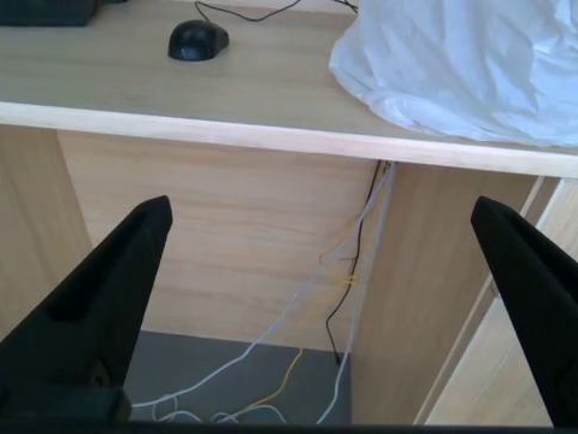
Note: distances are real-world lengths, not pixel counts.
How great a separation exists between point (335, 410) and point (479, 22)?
1010 mm

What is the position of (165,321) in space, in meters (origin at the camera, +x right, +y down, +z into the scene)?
(-0.372, 0.314, 1.164)

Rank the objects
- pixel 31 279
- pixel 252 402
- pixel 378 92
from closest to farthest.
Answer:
1. pixel 378 92
2. pixel 31 279
3. pixel 252 402

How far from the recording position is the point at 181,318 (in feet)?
3.760

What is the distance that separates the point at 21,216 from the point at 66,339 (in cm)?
82.7

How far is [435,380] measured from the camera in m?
0.479

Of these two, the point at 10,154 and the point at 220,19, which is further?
the point at 10,154

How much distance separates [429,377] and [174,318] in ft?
2.762

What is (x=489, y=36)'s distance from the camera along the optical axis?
235 millimetres

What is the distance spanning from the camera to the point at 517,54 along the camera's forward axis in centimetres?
22.3

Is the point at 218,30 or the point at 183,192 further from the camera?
the point at 183,192

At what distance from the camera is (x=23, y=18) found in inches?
19.25

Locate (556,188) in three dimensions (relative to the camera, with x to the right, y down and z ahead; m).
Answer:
(0.201, -0.021, 0.291)

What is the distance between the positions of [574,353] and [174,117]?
26.3cm

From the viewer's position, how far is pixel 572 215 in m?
0.300

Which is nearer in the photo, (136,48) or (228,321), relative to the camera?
(136,48)

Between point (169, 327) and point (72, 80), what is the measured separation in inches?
38.16

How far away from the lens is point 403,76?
0.979 feet

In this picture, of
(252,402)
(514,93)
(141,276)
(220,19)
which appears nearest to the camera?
(141,276)

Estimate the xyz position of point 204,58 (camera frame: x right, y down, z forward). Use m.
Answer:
(-0.090, -0.165, 0.411)

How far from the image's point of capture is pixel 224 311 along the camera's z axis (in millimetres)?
1101

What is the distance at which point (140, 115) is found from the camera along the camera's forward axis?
0.280 metres

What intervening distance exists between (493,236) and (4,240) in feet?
2.768
